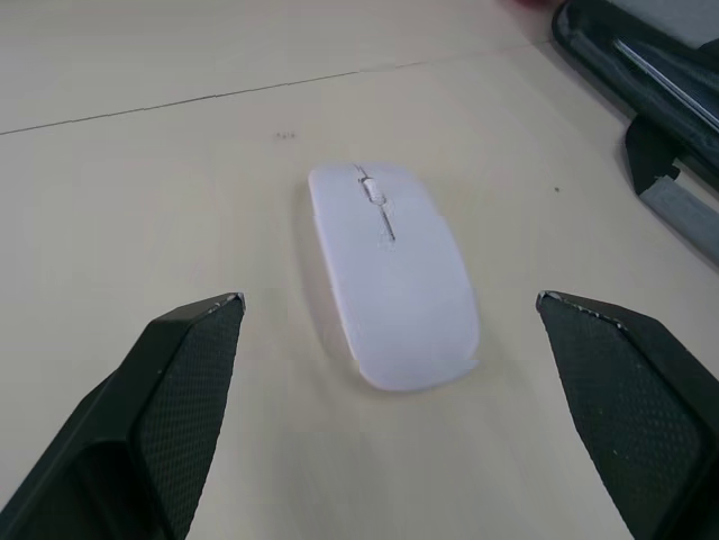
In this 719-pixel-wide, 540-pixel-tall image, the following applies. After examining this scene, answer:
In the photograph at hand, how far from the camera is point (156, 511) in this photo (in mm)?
63

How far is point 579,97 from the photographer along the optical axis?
0.30 metres

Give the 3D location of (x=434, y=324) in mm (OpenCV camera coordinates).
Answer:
(30, 22, 173)

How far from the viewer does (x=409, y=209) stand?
0.20 meters

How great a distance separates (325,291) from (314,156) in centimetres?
7.9

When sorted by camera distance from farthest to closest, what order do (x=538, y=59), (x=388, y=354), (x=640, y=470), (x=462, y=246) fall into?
(x=538, y=59) → (x=462, y=246) → (x=388, y=354) → (x=640, y=470)

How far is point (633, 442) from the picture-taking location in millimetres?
68

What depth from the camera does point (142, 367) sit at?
0.210ft

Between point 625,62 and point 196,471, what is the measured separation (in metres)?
0.34

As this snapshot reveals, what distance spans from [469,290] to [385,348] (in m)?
0.05

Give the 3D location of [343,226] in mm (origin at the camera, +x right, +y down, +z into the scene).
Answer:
(-6, -18, 181)

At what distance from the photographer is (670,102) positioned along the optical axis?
0.880ft

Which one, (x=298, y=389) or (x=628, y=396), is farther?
(x=298, y=389)

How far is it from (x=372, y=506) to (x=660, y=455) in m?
0.11

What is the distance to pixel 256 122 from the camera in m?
0.23

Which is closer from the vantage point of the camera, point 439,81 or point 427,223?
point 427,223

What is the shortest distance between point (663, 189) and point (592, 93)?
9.3 cm

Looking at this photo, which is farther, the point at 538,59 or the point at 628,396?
the point at 538,59

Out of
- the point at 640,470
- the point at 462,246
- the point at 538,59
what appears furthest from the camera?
the point at 538,59

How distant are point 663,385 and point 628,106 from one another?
0.996ft

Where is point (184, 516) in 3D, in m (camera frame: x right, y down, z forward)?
(-0.027, 0.039, 0.068)

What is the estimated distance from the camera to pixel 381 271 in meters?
0.17

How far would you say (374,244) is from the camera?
7.07 inches
